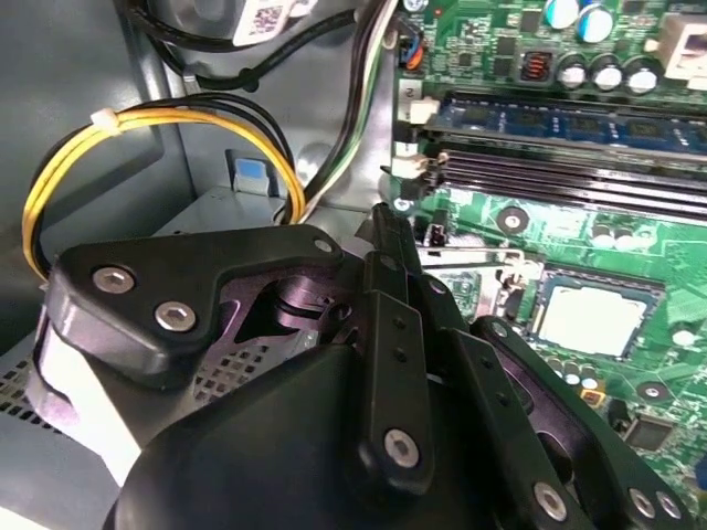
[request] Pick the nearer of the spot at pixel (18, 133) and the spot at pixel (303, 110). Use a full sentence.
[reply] Of the two, the spot at pixel (18, 133) and the spot at pixel (303, 110), the one nearest the camera is the spot at pixel (18, 133).
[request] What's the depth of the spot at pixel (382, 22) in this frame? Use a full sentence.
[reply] The spot at pixel (382, 22) is at a depth of 0.135 m.
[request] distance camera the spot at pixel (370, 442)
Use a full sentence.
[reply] In camera coordinates, the spot at pixel (370, 442) has a depth of 0.061 m.
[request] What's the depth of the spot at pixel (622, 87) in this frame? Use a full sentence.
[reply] From the viewpoint of this photo, the spot at pixel (622, 87) is 0.125 m away.
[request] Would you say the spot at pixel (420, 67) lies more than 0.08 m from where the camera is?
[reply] yes
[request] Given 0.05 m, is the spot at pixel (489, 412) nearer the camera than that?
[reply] no
